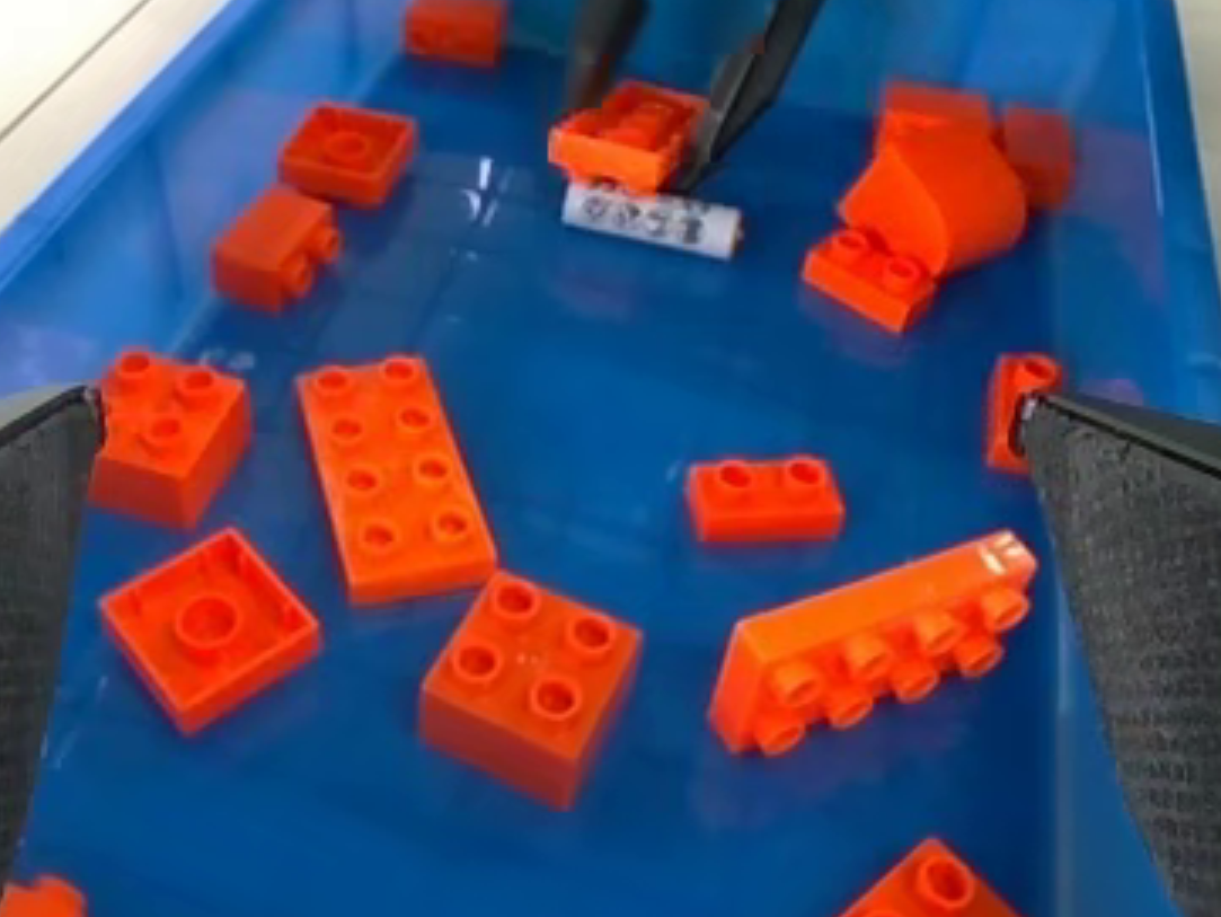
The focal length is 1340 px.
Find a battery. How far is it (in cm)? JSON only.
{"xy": [651, 221], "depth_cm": 33.7}
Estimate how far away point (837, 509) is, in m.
0.270
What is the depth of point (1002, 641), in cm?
25.4
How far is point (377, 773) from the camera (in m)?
0.229
